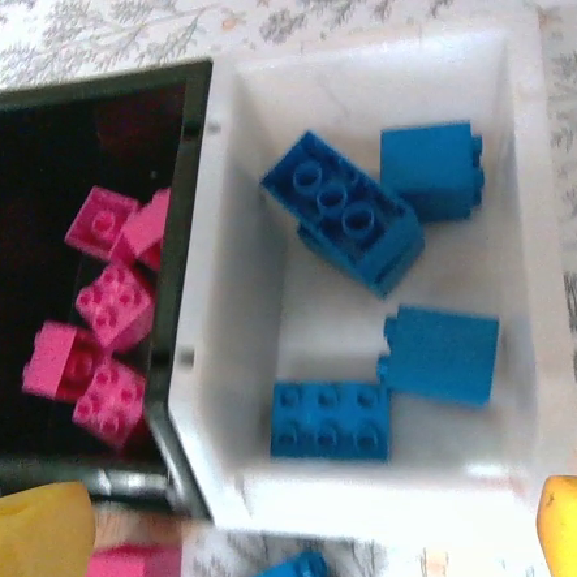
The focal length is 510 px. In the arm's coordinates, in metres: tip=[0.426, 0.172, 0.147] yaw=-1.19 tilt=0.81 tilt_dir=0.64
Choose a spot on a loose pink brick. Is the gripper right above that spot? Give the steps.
Loose pink brick: pixel (130, 573)
Spot straight below the gripper: (380, 498)
Offset right in the image ≈ -0.102 m
Offset up in the image ≈ -0.028 m
Image right, in the arm's axes = (cos(yaw), sin(yaw)) = (cos(-1.19), sin(-1.19)) = (0.372, -0.928)
Image up, in the arm's axes = (-sin(yaw), cos(yaw)) = (0.928, 0.372)
Move = offset right × image right + offset up × image up = -0.102 × (0.372, -0.928) + (-0.028) × (0.928, 0.372) = (-0.064, 0.084) m
New position = tip + move = (0.426, 0.172) + (-0.064, 0.084) = (0.362, 0.256) m
Distance to move = √((-0.064)² + 0.084²) = 0.106 m
Lined up (within 0.02 m)? 0.106 ≥ 0.02, so no
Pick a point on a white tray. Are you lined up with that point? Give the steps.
White tray: pixel (515, 209)
Spot straight below the gripper: (380, 498)
Offset right in the image ≈ 0.053 m
Offset up in the image ≈ 0.090 m
Image right, in the arm's axes = (cos(yaw), sin(yaw)) = (cos(-1.19), sin(-1.19)) = (0.372, -0.928)
Image up, in the arm's axes = (-sin(yaw), cos(yaw)) = (0.928, 0.372)
Move = offset right × image right + offset up × image up = 0.053 × (0.372, -0.928) + 0.090 × (0.928, 0.372) = (0.103, -0.016) m
New position = tip + move = (0.426, 0.172) + (0.103, -0.016) = (0.529, 0.156) m
Distance to move = √(0.103² + (-0.016)²) = 0.104 m
Lined up (within 0.02 m)? 0.104 ≥ 0.02, so no
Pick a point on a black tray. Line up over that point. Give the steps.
Black tray: pixel (21, 156)
Spot straight below the gripper: (380, 498)
Offset right in the image ≈ -0.161 m
Offset up in the image ≈ 0.156 m
Image right, in the arm's axes = (cos(yaw), sin(yaw)) = (cos(-1.19), sin(-1.19)) = (0.372, -0.928)
Image up, in the arm's axes = (-sin(yaw), cos(yaw)) = (0.928, 0.372)
Move = offset right × image right + offset up × image up = -0.161 × (0.372, -0.928) + 0.156 × (0.928, 0.372) = (0.085, 0.207) m
New position = tip + move = (0.426, 0.172) + (0.085, 0.207) = (0.511, 0.379) m
Distance to move = √(0.085² + 0.207²) = 0.224 m
Lined up before moving (within 0.02 m)? 0.224 ≥ 0.02, so no
